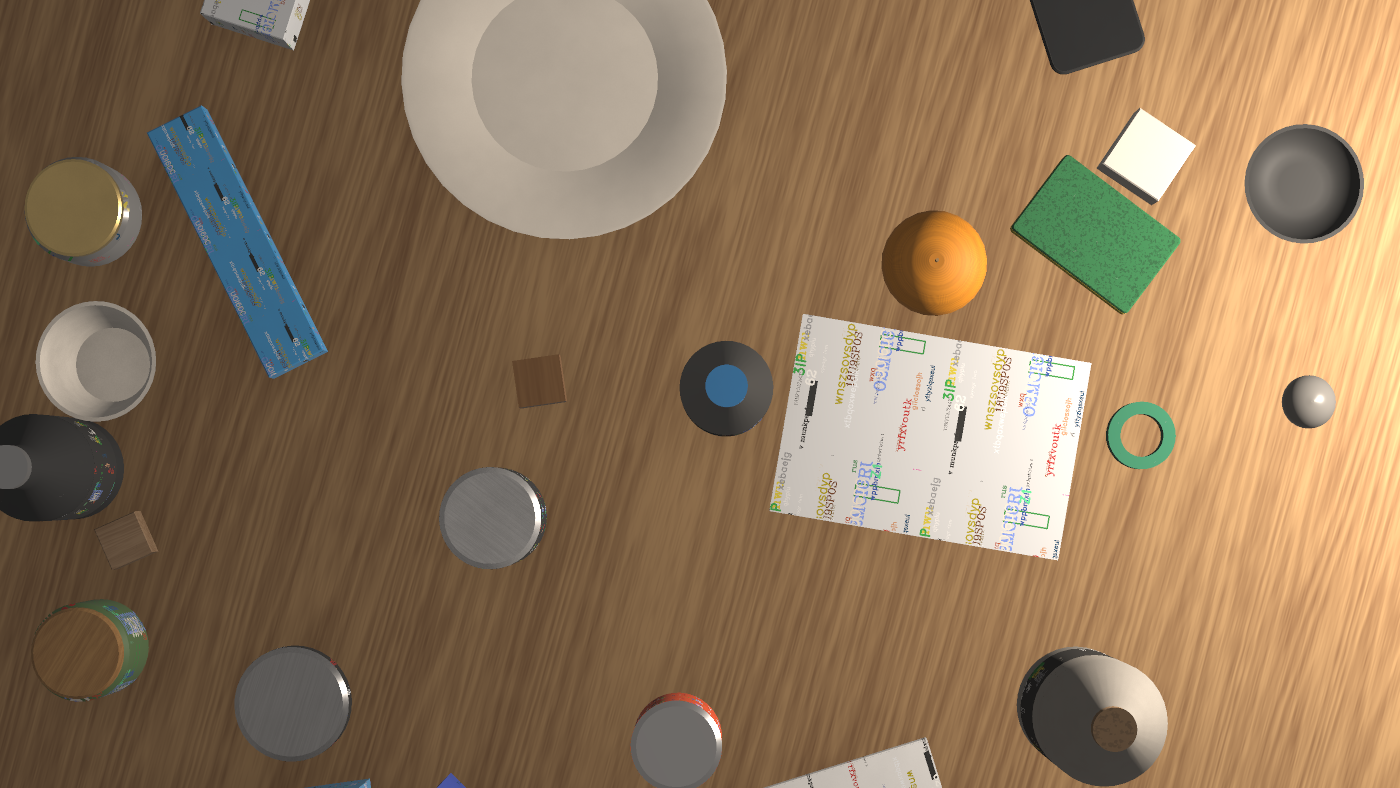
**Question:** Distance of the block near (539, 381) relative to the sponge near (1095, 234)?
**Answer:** 0.43 metres

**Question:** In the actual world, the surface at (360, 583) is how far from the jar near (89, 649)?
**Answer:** 0.23 metres

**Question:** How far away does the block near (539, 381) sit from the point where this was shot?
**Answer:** 3.11 metres

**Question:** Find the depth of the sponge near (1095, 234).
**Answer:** 3.12 metres

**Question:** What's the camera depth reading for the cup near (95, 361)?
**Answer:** 3.14 metres

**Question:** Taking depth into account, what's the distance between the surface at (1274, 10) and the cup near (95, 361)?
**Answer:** 0.92 metres

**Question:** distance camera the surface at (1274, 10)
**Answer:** 3.15 metres

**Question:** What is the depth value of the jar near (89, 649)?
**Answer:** 3.01 metres

